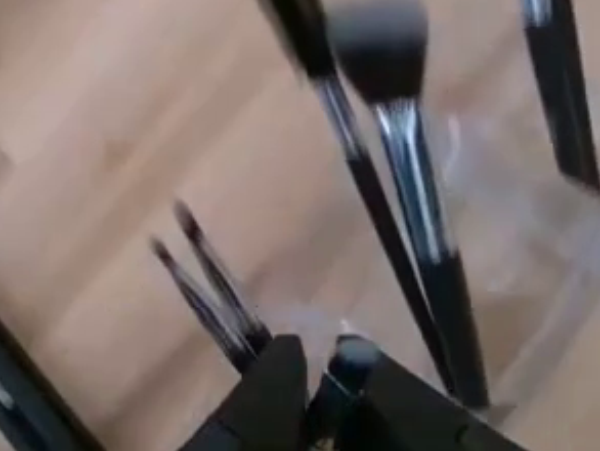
### Any idea how far the surface at (592,60) is from the surface at (302,177)? Report lengths in centimetres. Return JSON.
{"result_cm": 11.3}

### What is the distance between the camera and the surface at (111,13)? Report lengths in centimetres. Return JSON.
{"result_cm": 30.5}

### Can you tell how far the surface at (302,177) is from the camera? Report lengths in centimetres. Return JSON.
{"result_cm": 26.6}

